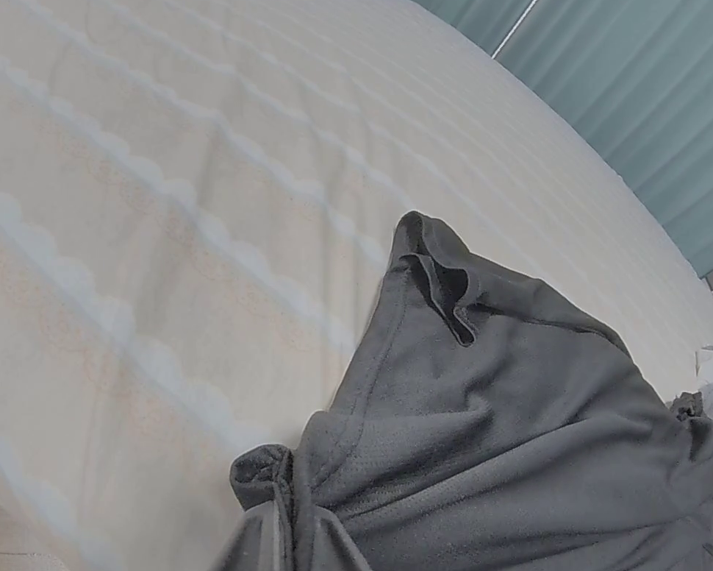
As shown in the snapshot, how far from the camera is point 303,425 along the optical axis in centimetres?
16.2

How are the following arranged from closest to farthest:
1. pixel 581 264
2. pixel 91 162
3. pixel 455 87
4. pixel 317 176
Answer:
pixel 91 162, pixel 317 176, pixel 581 264, pixel 455 87

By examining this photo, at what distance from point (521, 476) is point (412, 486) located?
2.86 inches

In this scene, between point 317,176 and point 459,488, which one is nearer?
point 459,488

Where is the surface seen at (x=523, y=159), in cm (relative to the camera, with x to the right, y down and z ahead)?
(25.9, -19.3, 56.3)

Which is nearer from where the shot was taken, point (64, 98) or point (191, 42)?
point (64, 98)

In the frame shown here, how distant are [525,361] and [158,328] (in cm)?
23.8

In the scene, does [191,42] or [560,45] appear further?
[560,45]

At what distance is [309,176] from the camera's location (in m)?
0.262

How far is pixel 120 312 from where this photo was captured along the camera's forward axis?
0.146 meters

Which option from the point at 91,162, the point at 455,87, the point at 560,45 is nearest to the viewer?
the point at 91,162

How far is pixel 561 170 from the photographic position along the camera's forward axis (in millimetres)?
668

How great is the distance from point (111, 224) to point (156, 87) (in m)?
0.143

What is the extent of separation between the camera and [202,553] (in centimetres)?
11.4

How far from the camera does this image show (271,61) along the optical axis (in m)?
0.351

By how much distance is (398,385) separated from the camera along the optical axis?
19.1 centimetres

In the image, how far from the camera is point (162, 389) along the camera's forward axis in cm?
13.9

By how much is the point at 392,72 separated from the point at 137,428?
531 millimetres

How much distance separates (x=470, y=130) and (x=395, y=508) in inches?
19.48

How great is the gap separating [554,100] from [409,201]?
4.855 feet

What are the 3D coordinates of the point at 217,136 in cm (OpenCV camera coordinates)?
(-9.2, -10.3, 24.0)

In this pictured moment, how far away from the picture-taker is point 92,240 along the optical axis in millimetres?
155

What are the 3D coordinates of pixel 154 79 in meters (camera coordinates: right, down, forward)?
(-0.147, -0.161, 0.246)
